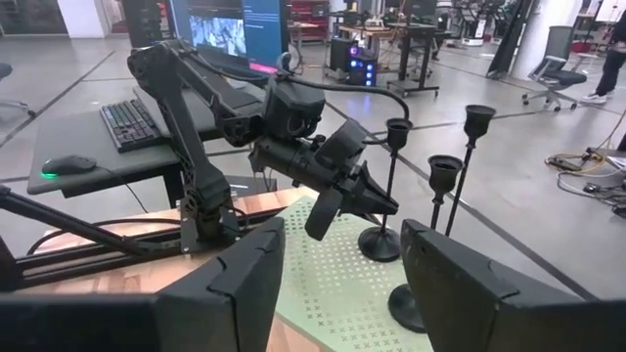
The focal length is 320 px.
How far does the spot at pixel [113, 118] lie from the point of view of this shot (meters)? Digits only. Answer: 1.096
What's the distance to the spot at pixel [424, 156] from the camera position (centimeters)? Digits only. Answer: 303.7
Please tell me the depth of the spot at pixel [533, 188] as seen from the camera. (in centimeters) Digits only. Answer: 263.7
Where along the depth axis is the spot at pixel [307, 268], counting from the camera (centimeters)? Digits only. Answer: 45.0
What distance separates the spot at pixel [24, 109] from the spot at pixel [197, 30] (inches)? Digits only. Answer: 153.3
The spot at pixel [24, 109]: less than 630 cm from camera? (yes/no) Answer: Yes
